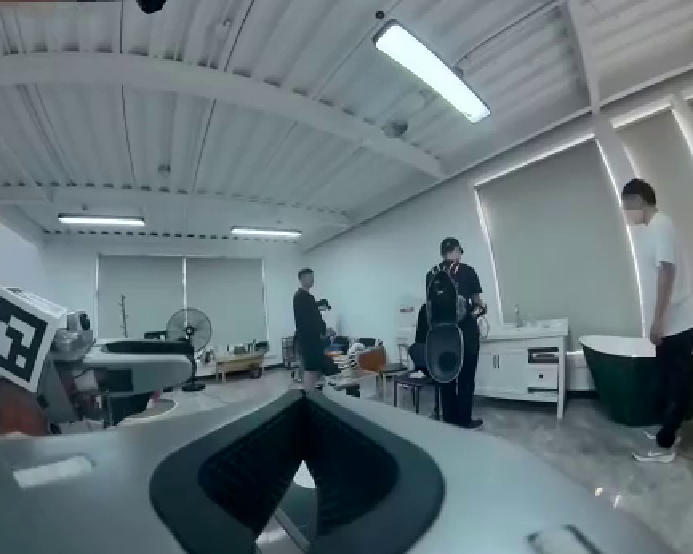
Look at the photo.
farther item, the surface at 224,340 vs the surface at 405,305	the surface at 224,340
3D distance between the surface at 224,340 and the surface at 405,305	343 cm
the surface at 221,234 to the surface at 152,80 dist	359 cm
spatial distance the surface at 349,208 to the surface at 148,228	351 cm
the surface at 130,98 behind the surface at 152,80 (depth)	17 cm
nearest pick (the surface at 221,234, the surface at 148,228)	the surface at 148,228
